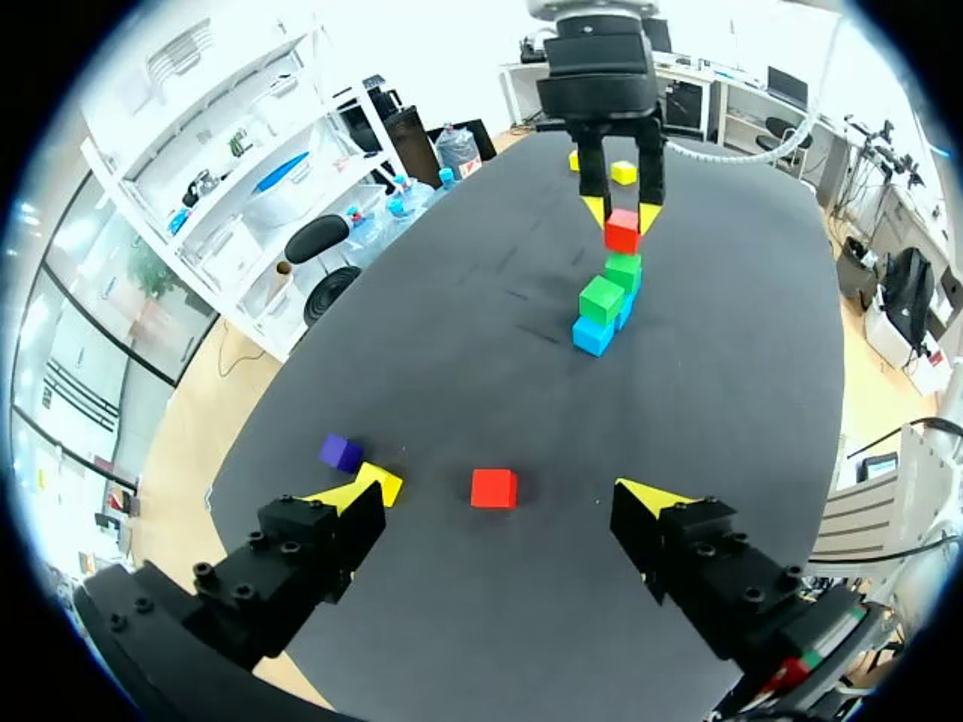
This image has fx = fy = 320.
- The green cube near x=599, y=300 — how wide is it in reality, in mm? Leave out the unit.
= 36
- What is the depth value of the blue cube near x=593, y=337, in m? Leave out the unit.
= 0.28
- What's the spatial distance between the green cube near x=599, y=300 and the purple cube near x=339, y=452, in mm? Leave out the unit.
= 282
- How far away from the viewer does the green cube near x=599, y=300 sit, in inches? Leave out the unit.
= 10
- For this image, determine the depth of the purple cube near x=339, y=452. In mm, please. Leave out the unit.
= 278
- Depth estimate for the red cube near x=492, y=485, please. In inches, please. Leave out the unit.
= 9
